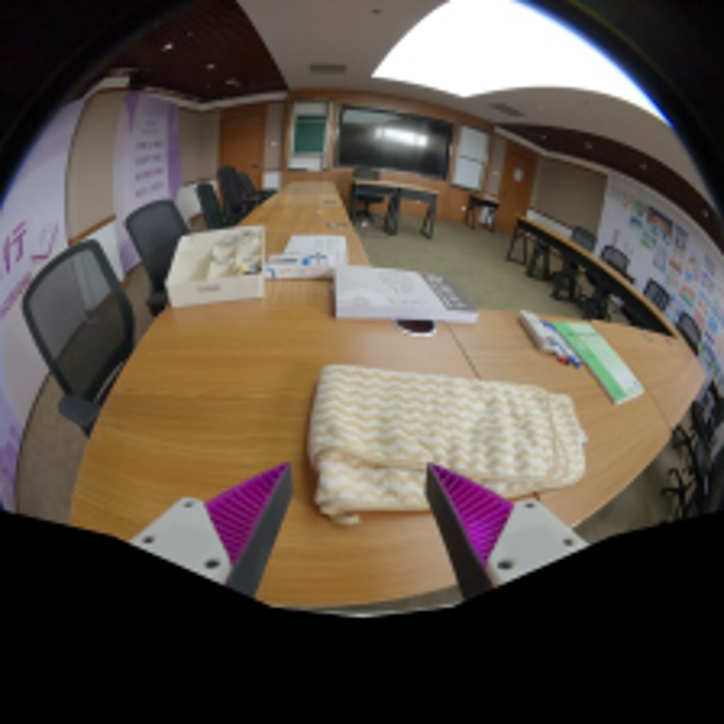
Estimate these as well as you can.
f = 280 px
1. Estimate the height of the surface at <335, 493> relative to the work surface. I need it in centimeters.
3.1 cm.
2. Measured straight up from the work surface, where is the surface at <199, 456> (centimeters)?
0.0 cm.
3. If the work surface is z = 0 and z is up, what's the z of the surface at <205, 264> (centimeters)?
5.9 cm.
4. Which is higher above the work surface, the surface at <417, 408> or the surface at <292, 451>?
The surface at <417, 408>.
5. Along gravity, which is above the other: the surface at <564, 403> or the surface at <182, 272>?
The surface at <182, 272>.
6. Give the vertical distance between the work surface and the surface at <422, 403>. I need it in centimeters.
2.3 cm.
